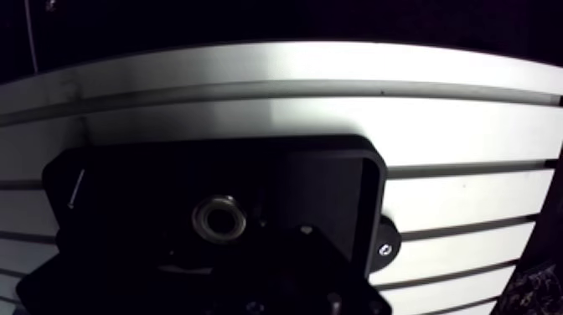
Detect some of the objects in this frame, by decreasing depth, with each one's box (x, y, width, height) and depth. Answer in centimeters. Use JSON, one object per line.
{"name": "silver screw", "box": [379, 244, 14, 12], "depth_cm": 19.3}
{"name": "black round knob", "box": [371, 216, 31, 55], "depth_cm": 19.1}
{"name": "metal ring", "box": [192, 195, 54, 49], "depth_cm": 17.4}

